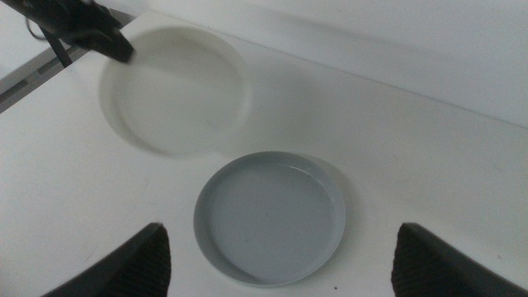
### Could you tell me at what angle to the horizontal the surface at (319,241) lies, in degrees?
1°.

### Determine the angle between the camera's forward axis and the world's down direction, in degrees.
40°.

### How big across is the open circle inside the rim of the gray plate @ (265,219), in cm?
18 cm.

